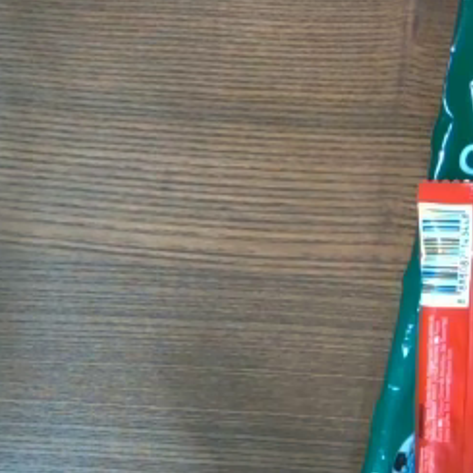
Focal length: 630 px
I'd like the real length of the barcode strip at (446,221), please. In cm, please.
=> 3.1 cm.
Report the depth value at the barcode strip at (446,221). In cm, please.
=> 19.3 cm.
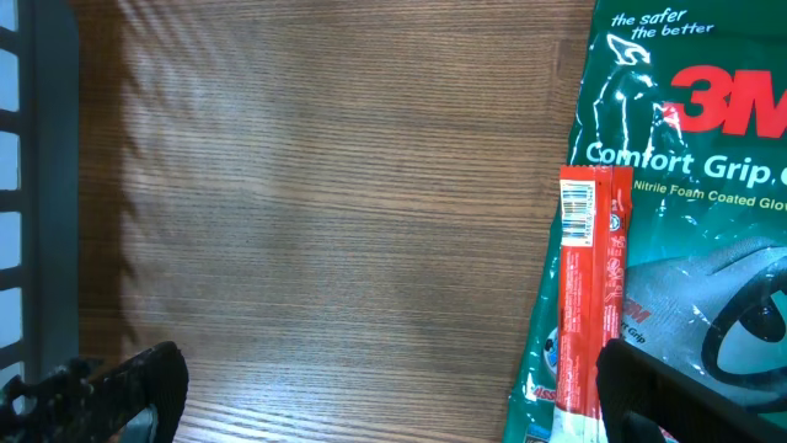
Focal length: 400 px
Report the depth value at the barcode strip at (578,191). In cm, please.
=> 19.3 cm.
